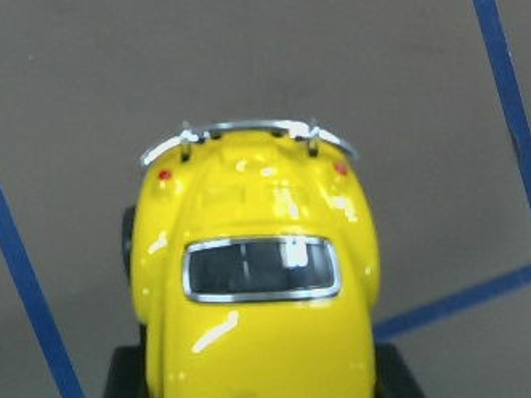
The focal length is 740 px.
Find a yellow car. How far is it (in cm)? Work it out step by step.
Location: (251, 243)
Edges: (135, 312), (368, 312)
Size in the image = 368 − 135 = 233 px
Real size ≈ 4.5 cm
Distance from the camera = focal length × real size / size in the image = 740 × 4.5 / 233 = 14.3 cm
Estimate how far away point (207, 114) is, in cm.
33.2
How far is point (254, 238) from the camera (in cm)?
13.2
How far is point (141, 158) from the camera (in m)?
0.330
